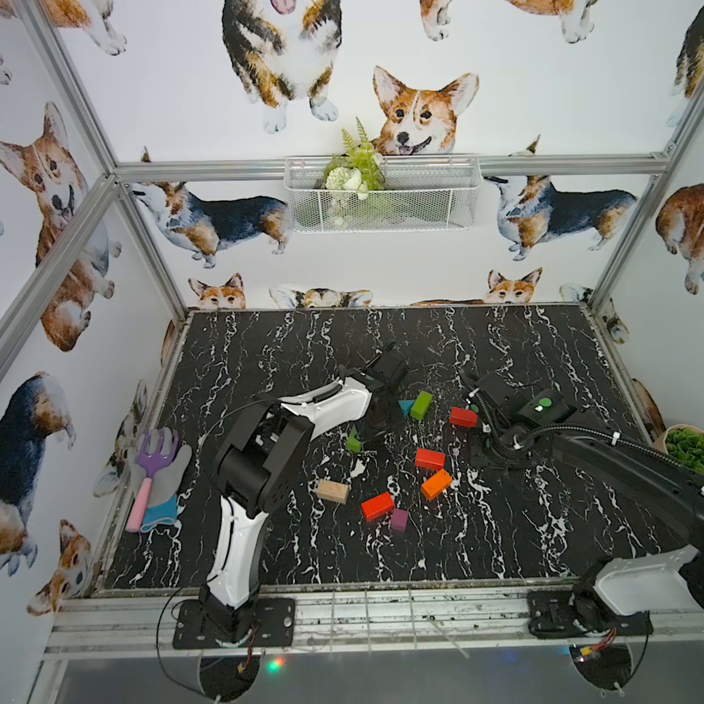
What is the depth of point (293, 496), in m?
0.900
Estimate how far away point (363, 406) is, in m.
0.708
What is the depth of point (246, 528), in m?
0.568
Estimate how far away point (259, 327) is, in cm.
121.3
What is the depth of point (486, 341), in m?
1.171
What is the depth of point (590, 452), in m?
0.523
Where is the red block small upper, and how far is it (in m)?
(462, 418), 0.993 m
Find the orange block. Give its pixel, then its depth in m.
(437, 484), 0.888 m
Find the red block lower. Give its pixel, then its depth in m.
(375, 508), 0.856 m
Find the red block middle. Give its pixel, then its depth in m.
(426, 459), 0.923 m
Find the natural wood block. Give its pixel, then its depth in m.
(335, 491), 0.877 m
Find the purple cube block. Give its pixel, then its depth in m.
(400, 517), 0.862 m
